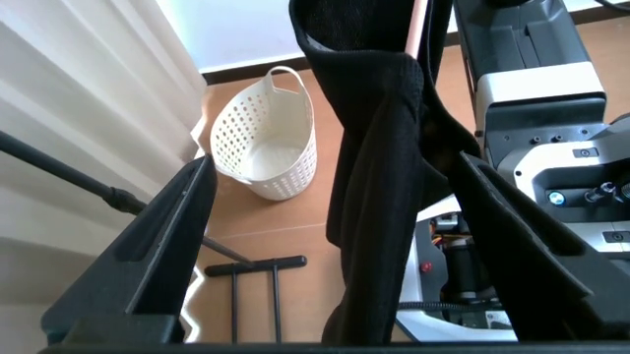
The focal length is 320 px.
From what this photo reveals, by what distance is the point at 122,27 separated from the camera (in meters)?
0.905

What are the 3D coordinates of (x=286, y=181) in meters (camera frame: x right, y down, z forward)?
(-0.091, 0.015, 1.178)

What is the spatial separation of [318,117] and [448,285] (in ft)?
3.008

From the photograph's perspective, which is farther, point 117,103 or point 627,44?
point 627,44

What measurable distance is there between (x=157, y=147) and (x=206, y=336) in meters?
0.734

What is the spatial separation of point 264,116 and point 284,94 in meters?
0.128

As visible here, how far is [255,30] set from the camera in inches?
57.87

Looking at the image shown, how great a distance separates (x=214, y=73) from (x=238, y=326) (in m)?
1.215

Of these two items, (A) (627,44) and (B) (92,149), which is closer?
(B) (92,149)

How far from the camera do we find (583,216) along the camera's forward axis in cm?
37.7

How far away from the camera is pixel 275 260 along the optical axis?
1272 millimetres

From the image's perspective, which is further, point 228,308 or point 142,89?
point 228,308

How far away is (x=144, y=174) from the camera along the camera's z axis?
954mm

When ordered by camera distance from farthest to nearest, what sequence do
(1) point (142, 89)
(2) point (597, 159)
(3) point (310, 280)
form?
(3) point (310, 280)
(1) point (142, 89)
(2) point (597, 159)

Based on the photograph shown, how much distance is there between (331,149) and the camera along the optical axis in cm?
144.5

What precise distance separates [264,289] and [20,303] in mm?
767

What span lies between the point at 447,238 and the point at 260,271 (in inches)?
27.97

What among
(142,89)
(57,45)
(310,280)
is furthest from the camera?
(310,280)

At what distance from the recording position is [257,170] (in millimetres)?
1405

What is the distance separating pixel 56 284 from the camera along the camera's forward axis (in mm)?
675

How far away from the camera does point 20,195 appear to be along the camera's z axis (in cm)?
61.5

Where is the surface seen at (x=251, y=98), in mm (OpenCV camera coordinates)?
(-237, -309, 1259)

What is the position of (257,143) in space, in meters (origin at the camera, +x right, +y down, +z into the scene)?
(-0.240, -0.152, 1.418)
